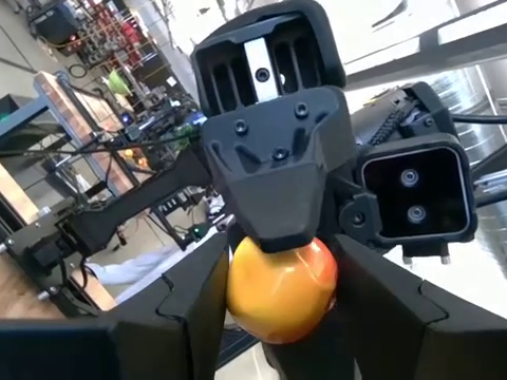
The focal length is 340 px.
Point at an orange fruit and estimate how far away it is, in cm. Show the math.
Pixel: (281, 290)
Edge pixels: (282, 251), (282, 343)
Size in the image = 343 - 251 = 92 px
Real size ≈ 2.4 cm
Depth = focal length · real size / size in the image = 340 · 2.4 / 92 = 8.9 cm
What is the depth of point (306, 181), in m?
0.108
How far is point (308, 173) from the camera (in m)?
0.112
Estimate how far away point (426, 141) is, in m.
0.162
